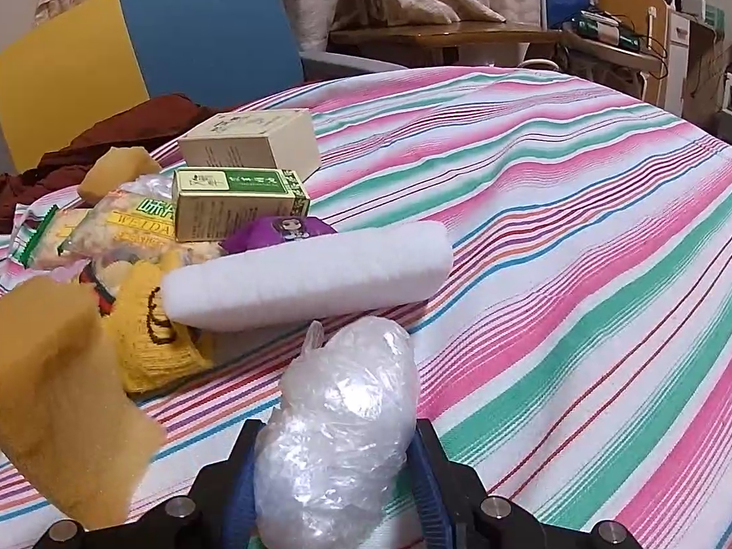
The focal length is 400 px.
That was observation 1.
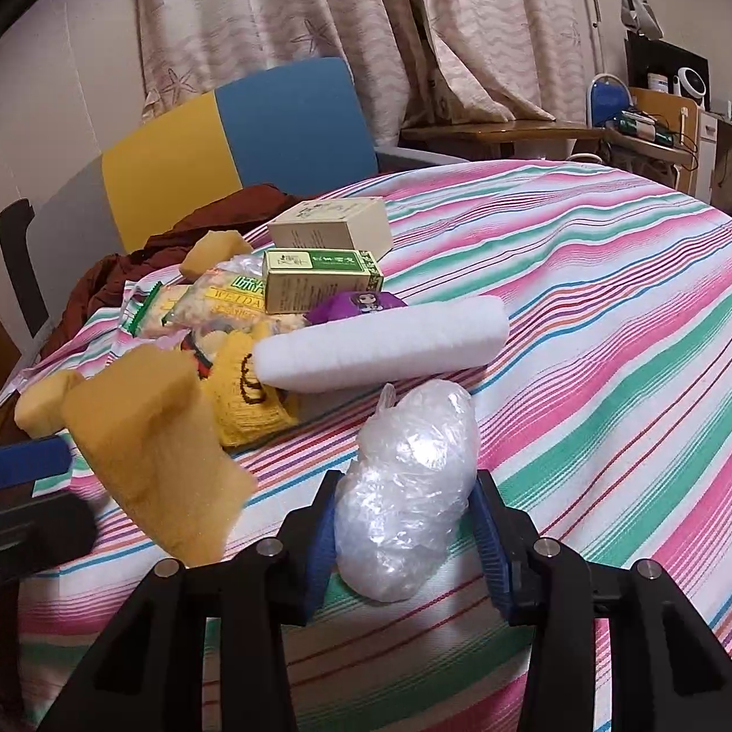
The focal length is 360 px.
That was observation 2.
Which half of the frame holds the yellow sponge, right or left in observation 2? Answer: Left
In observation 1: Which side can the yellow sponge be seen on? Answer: Left
